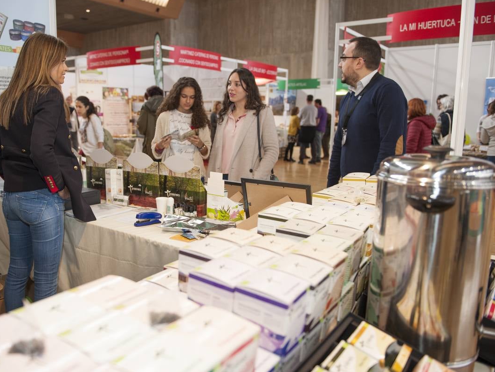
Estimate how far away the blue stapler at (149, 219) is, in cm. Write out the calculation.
Opposite edges: (136, 221), (162, 217)
Physical span ≈ 14.0 cm
Span in the image = sqrt((162 - 136)^2 + (221 - 217)^2) = 26 px
Focal length ≈ 420 px
Depth = focal length * physical span / span in the image = 420 * 14.0 / 26 = 226.2 cm
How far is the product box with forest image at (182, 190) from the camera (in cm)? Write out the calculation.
Opposite edges: (182, 157), (183, 215)
Physical span ≈ 32.1 cm
Span in the image = sqrt((183 - 182)^2 + (215 - 157)^2) = 58 px
Depth = focal length * physical span / span in the image = 420 * 32.1 / 58 = 232.4 cm
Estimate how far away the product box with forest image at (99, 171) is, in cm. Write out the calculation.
Opposite edges: (102, 148), (102, 199)
Physical span ≈ 34.1 cm
Span in the image = 199 - 148 = 51 px
Depth = focal length * physical span / span in the image = 420 * 34.1 / 51 = 280.8 cm
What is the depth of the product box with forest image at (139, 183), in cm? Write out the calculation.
Opposite edges: (140, 152), (142, 207)
Physical span ≈ 33.3 cm
Span in the image = sqrt((142 - 140)^2 + (207 - 152)^2) = 55 px
Depth = focal length * physical span / span in the image = 420 * 33.3 / 55 = 254.3 cm
